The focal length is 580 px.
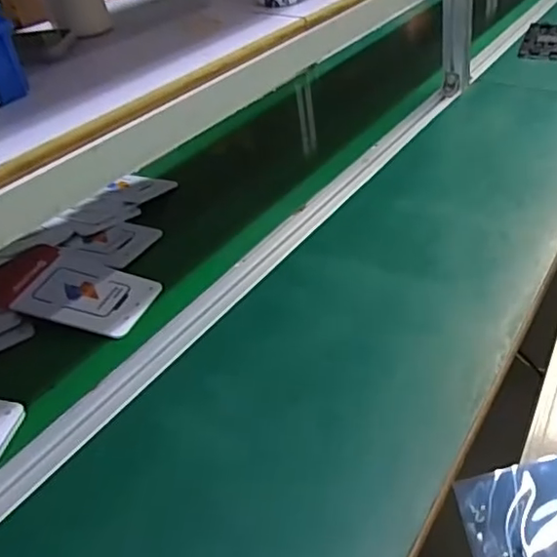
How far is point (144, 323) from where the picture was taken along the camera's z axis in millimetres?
649

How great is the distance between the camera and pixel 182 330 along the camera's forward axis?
24.82 inches

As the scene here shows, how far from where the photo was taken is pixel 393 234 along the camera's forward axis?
0.72 metres

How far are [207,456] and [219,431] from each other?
0.02 metres

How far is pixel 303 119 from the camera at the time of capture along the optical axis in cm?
126.9

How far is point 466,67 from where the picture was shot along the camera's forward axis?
1013 mm

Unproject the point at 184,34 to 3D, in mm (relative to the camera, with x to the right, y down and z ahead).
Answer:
(-102, -281, 702)

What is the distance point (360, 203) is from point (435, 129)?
279 mm

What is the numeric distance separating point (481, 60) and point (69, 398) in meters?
0.98

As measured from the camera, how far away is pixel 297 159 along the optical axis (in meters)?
1.33

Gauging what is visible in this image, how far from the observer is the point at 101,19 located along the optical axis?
694 millimetres

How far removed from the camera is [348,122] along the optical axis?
141.4cm

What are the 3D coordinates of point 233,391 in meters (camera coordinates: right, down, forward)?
(-0.036, 0.100, 0.526)

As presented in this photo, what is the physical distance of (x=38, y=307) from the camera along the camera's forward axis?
0.66 metres

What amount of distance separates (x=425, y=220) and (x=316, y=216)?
144 millimetres

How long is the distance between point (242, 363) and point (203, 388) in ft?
0.14

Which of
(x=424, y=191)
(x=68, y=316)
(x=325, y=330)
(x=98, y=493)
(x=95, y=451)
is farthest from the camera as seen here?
(x=424, y=191)

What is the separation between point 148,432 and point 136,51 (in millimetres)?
411

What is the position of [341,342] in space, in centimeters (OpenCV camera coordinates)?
(6.4, 6.3, 56.4)

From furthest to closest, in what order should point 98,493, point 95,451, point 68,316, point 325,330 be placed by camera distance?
1. point 68,316
2. point 325,330
3. point 95,451
4. point 98,493

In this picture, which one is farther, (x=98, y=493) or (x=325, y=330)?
(x=325, y=330)

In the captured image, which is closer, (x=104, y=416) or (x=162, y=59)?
(x=104, y=416)
